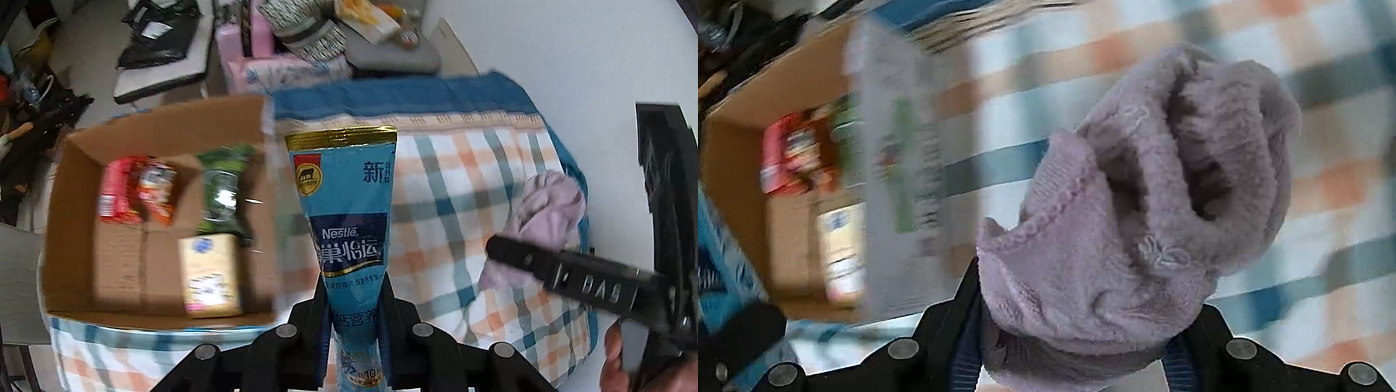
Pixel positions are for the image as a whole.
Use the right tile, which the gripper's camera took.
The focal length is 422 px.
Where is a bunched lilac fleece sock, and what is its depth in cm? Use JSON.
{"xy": [1142, 190], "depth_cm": 7.7}
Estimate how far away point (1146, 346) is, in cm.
8.3
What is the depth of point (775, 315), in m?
0.13
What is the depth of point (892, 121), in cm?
30.5
